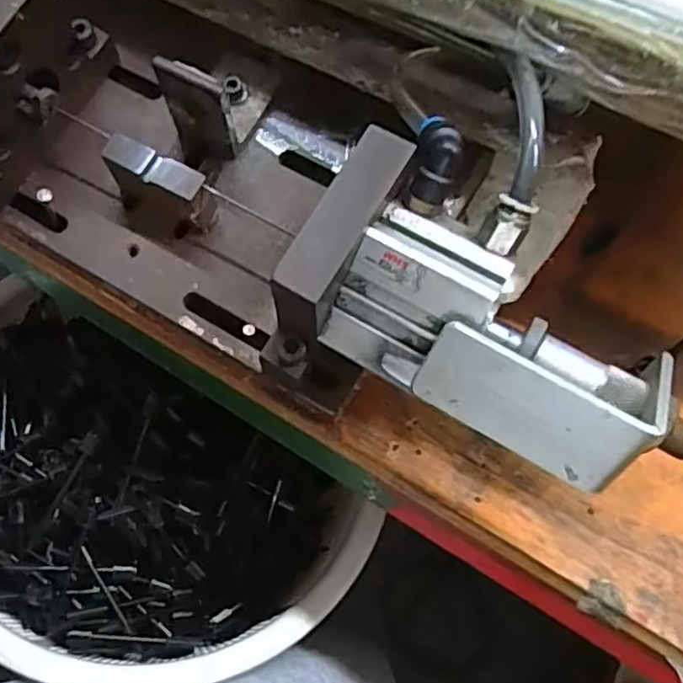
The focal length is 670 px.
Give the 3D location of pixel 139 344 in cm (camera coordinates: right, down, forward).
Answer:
(-11.6, 0.2, 36.7)

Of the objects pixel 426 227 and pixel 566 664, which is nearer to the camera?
pixel 426 227

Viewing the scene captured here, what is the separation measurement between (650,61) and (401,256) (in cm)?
11.0

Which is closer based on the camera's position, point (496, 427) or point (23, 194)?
point (496, 427)

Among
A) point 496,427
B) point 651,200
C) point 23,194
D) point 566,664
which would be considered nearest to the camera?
point 496,427

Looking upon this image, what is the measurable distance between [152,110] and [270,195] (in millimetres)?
80

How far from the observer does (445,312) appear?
248 millimetres

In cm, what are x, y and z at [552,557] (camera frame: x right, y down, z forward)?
(8.7, 9.2, 29.5)

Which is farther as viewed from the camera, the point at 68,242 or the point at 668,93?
the point at 68,242

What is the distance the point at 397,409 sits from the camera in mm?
318

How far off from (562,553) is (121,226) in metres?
0.249

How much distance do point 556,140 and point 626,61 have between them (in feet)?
0.301

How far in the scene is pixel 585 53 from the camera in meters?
0.264

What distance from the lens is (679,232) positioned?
1.320 ft

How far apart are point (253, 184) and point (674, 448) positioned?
208 mm

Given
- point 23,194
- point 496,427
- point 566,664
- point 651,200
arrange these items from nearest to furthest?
1. point 496,427
2. point 23,194
3. point 651,200
4. point 566,664

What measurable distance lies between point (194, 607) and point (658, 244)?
0.372 meters

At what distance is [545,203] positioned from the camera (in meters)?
0.338

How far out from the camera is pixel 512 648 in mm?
860

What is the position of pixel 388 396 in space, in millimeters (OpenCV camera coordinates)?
(20, 26, 321)

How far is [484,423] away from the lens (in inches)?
10.05

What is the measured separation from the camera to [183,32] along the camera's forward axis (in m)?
0.345

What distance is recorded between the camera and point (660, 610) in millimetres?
292
